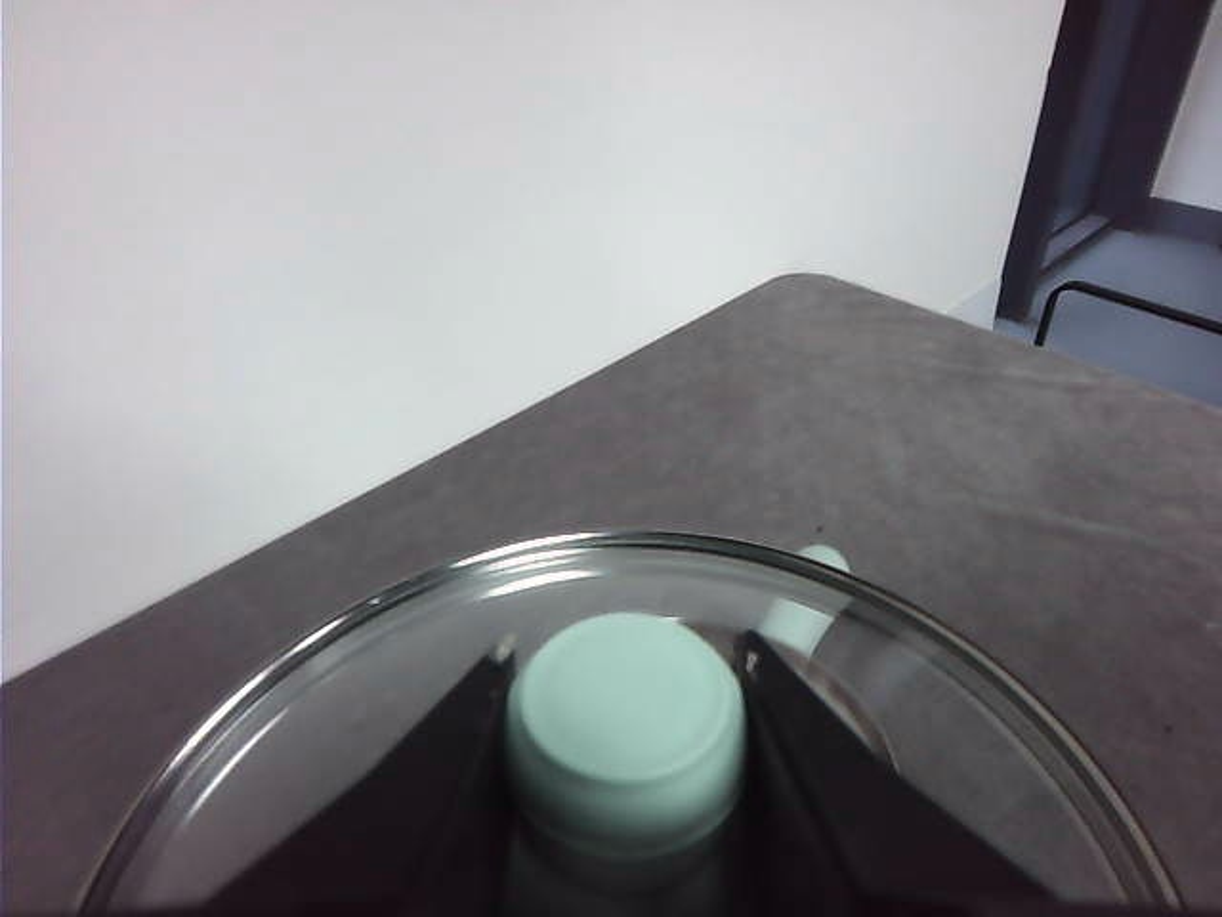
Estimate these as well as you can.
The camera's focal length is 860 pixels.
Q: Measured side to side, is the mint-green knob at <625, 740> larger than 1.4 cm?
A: yep
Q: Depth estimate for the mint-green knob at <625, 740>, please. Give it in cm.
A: about 9.8 cm
